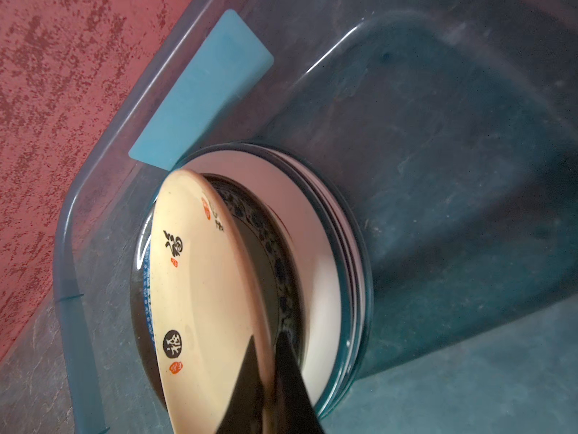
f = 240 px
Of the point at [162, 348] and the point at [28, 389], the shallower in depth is the point at [162, 348].
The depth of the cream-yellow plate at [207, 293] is 152 millimetres.
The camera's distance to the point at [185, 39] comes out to 138 millimetres.
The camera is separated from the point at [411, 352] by 157 millimetres.
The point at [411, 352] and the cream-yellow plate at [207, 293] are 129 millimetres apart.
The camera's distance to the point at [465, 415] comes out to 146 millimetres.
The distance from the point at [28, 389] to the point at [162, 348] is 459 millimetres.
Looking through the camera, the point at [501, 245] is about 142 millimetres away.
